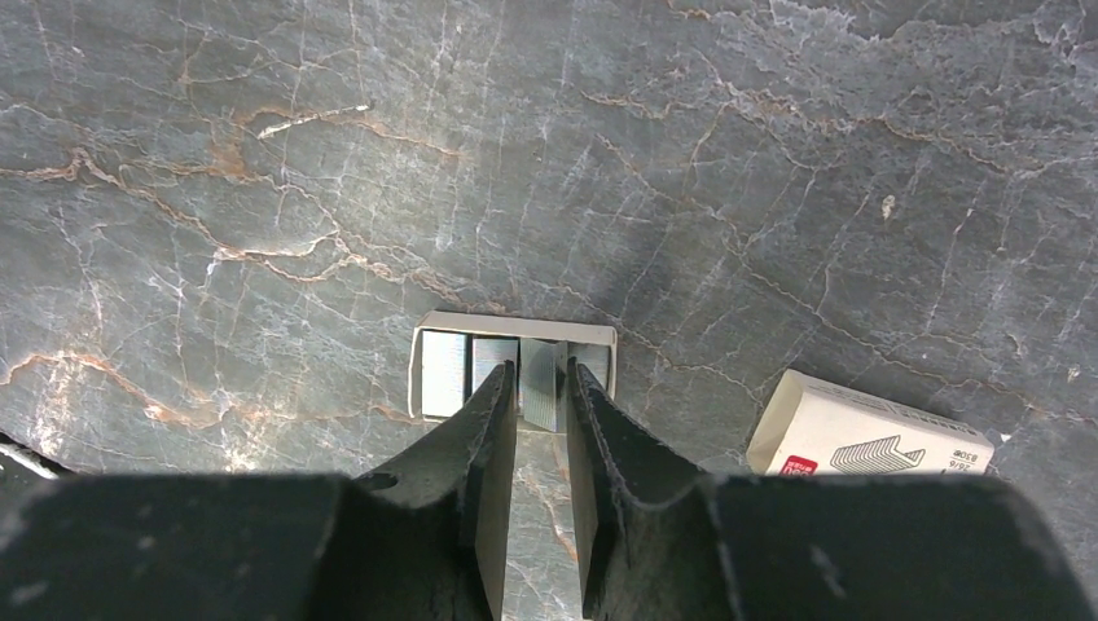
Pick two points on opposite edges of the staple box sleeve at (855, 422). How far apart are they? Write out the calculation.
True size ≈ 5.6 cm
Edge pixels: (759, 422), (962, 422)
Size in the image = 962 − 759 = 203 px
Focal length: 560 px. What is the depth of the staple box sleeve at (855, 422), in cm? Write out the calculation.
Depth = focal length × true size ÷ size in the image = 560 × 5.6 ÷ 203 = 15.4 cm
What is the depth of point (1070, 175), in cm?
13.9
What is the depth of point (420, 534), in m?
0.046
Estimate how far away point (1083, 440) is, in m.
0.160
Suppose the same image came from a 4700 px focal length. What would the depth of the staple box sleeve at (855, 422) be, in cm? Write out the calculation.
Depth = focal length × true size ÷ size in the image = 4700 × 5.6 ÷ 203 = 129.7 cm
